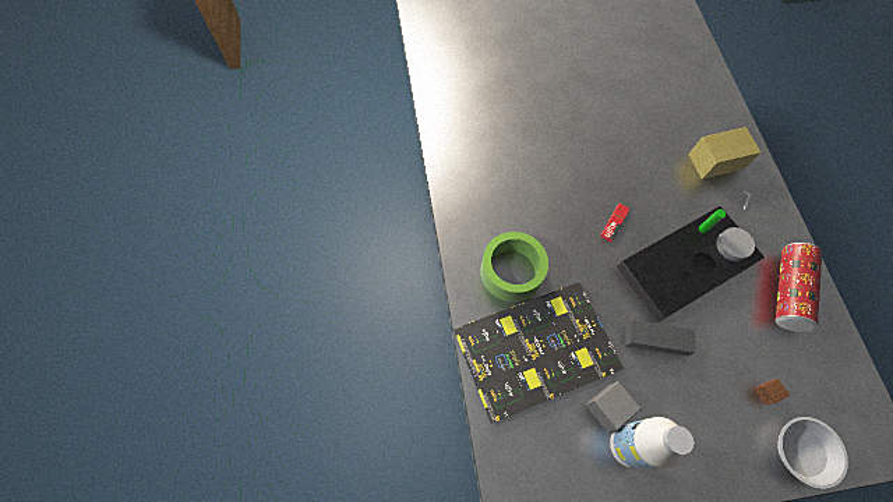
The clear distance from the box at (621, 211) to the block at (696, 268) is 4 centimetres.
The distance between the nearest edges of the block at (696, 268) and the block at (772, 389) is 15 centimetres.
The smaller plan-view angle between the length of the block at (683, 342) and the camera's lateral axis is 9 deg.
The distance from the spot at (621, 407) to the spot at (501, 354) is 18 centimetres.
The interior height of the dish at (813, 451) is 2 centimetres.
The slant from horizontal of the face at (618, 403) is 0 deg.
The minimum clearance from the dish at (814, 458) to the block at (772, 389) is 3 centimetres.
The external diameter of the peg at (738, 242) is 5 centimetres.
